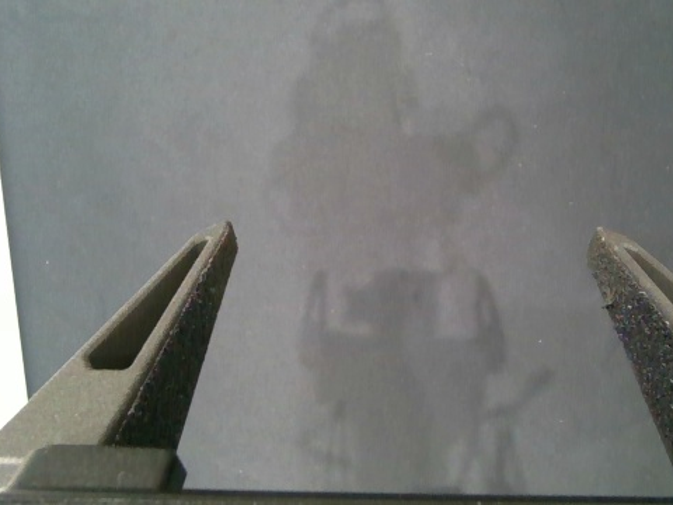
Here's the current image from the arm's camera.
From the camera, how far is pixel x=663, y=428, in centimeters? 8.6 centimeters
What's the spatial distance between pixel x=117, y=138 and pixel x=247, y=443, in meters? 0.231 meters
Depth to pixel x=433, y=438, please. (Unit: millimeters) 302 millimeters
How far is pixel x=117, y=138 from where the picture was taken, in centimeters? 33.0 centimeters
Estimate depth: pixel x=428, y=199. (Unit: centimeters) 30.3 centimeters
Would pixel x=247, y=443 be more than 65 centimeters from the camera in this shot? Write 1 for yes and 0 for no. 0
